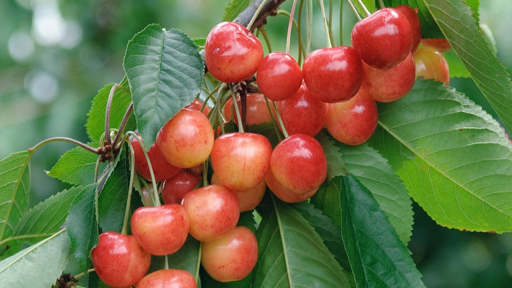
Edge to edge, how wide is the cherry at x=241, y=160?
approximately 23 millimetres
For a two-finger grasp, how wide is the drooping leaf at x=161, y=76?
approximately 29 millimetres
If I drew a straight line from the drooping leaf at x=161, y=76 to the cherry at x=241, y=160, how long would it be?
approximately 44 millimetres
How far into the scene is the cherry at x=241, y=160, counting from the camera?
approximately 251 millimetres
